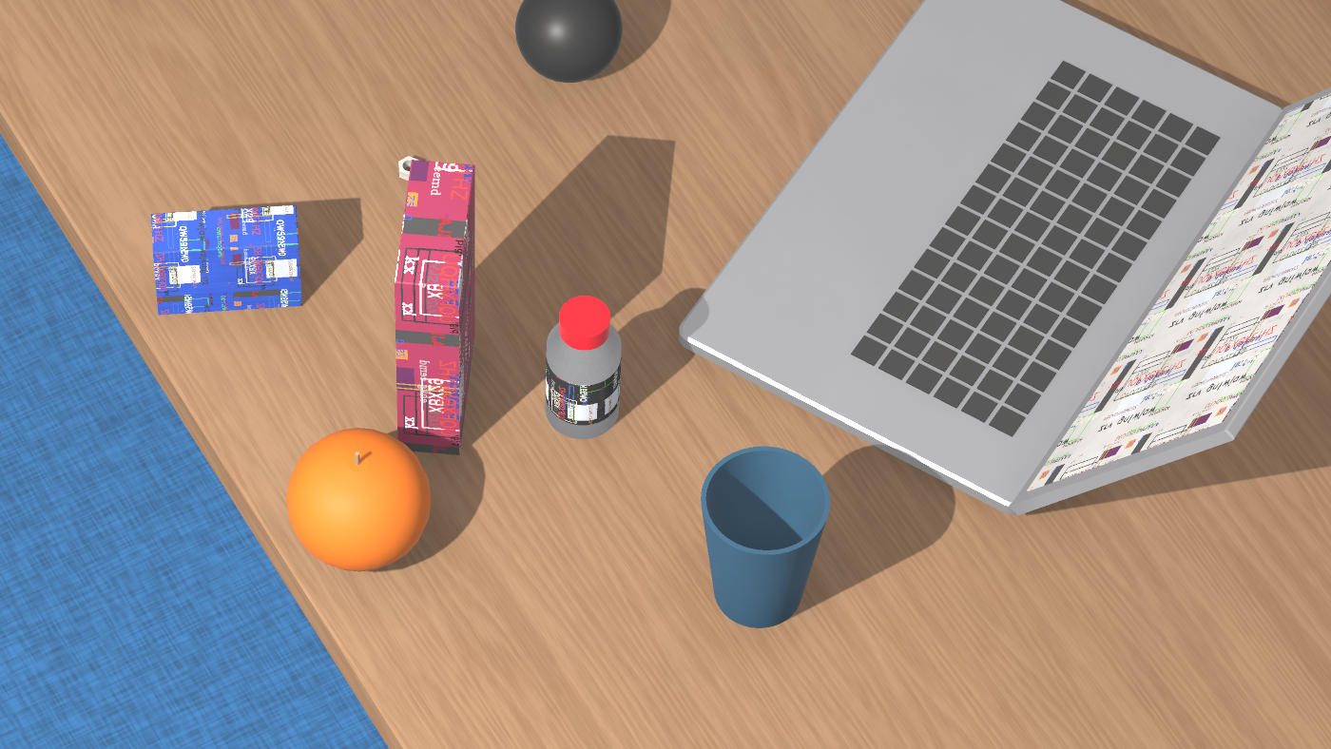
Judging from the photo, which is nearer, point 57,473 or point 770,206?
point 770,206

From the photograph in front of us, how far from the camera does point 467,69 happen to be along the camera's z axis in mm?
3364

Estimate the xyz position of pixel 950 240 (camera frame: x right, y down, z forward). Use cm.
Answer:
(17.3, -8.2, 328.5)

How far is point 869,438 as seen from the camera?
3208 mm

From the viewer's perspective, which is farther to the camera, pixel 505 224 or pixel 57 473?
pixel 57 473

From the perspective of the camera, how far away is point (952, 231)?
3290 mm

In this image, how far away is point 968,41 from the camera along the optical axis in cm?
337.3

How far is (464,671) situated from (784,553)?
20.6cm

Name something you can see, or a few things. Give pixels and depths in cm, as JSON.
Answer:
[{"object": "laptop", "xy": [1033, 255], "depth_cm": 328.0}, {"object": "box", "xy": [434, 306], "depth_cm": 307.6}]

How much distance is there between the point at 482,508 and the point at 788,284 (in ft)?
0.788

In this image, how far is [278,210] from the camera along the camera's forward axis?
321.9cm

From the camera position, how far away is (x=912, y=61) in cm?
336.3

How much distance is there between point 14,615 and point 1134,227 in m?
1.216

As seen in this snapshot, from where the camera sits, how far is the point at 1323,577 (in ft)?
10.402

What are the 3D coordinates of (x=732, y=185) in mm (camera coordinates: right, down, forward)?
(41, -116, 3319)

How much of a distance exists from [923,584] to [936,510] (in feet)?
0.171

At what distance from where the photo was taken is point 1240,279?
316.8 centimetres
